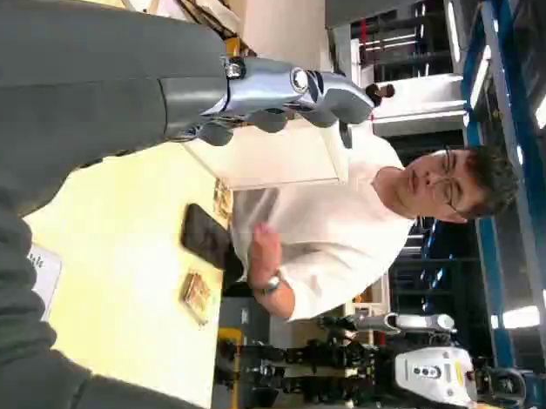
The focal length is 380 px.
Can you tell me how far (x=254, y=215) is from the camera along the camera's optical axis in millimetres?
913

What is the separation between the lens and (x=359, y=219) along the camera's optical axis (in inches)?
34.56

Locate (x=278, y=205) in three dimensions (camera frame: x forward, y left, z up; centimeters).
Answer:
(90.3, -1.2, -0.3)

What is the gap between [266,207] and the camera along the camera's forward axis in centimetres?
90.7

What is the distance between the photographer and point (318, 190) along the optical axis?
90.3cm

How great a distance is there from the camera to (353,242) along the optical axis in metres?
0.87

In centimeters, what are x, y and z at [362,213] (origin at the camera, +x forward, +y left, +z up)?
(88.2, -20.9, -2.1)

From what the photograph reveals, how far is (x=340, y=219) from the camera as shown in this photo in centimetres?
87.8

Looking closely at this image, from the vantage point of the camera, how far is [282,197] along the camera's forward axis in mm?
901

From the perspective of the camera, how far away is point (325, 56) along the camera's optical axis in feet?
1.98

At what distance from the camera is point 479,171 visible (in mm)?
732
